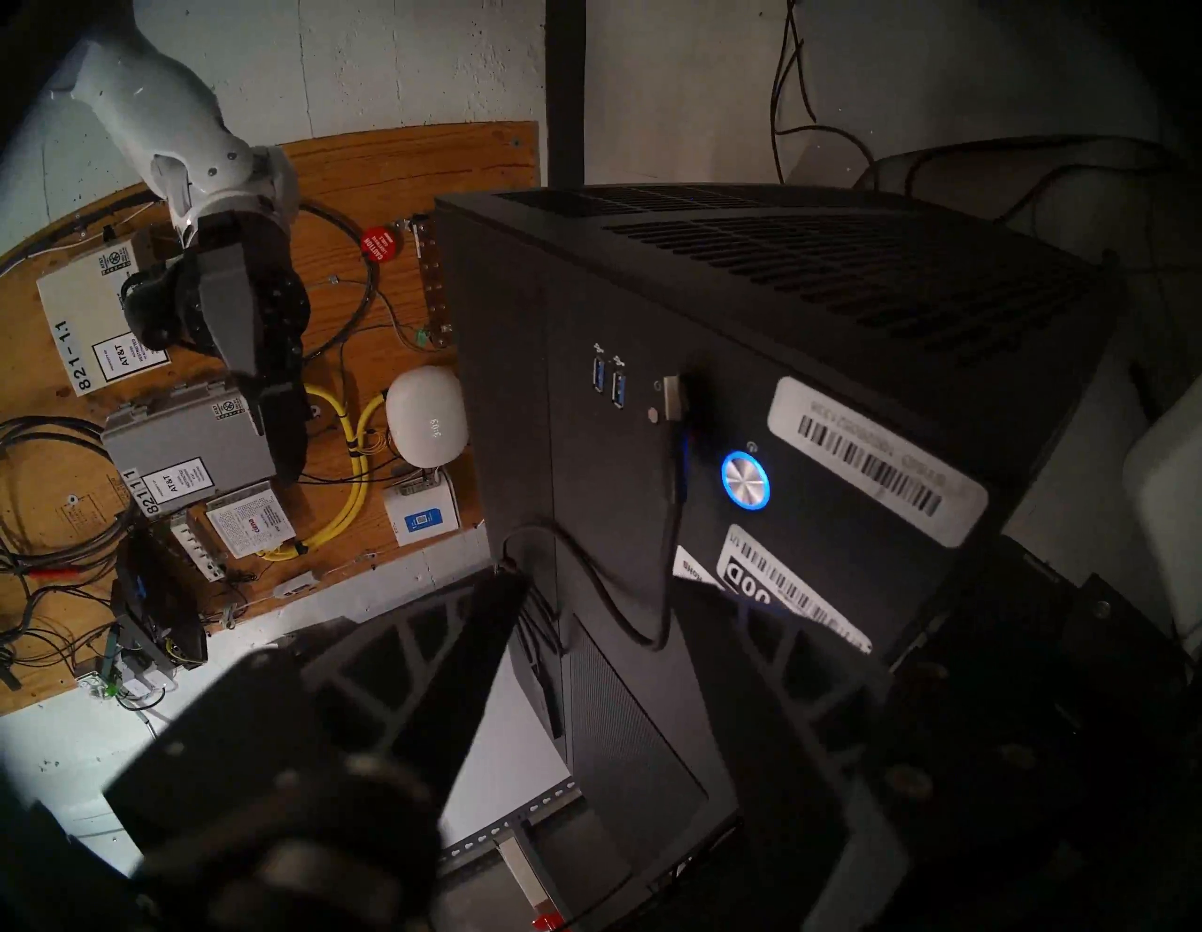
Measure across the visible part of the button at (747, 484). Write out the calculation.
True size ≈ 1.8 cm
Opposite edges: (730, 453), (760, 508)
Apparent size = √((760 - 730)² + (508 - 453)²) = 63 px
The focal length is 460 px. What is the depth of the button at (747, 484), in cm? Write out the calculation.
Depth = focal length · true size / apparent size = 460 · 1.8 / 63 = 13.1 cm
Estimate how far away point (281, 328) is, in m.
0.281
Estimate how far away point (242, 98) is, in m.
0.679
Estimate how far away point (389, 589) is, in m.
1.622
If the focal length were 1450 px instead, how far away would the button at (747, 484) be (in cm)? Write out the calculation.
Depth = focal length · true size / apparent size = 1450 · 1.8 / 63 = 41.4 cm
